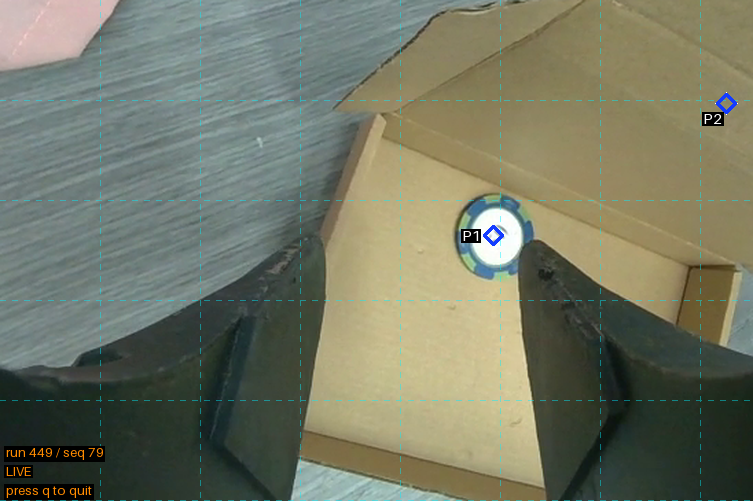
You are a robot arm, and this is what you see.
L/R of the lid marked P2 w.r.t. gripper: right
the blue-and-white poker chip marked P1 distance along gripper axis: 7.4 centimeters
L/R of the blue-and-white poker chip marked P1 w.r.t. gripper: right
